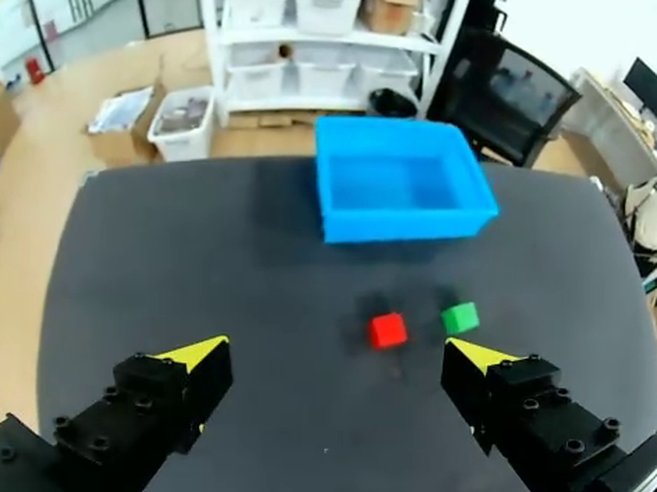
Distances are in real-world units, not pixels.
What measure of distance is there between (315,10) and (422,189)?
102.0 cm

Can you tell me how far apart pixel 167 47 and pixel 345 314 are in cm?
295.1

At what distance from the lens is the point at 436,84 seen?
4.248 feet

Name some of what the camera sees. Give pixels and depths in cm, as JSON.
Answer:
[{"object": "green cube", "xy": [460, 316], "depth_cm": 30.9}, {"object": "red cube", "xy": [389, 331], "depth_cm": 29.4}, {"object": "blue box", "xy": [412, 224], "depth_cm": 34.1}]

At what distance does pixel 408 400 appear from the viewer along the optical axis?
11.24 inches

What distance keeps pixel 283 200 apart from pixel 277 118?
1.26 m

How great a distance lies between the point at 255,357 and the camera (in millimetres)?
291

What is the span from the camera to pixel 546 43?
131.3 cm

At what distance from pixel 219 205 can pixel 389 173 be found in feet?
0.83

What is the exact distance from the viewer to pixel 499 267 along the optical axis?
37.9 centimetres

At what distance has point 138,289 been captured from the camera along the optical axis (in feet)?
0.99

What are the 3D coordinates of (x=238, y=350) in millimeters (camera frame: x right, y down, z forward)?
(-97, 113, 292)

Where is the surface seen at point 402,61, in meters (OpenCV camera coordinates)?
(0.403, -1.008, 1.344)

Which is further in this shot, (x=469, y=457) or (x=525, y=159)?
(x=525, y=159)

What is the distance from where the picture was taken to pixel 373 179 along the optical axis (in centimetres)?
42.3

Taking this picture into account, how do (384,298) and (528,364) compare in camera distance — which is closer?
(528,364)

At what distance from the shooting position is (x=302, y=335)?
0.31m

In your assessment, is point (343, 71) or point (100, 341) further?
point (343, 71)
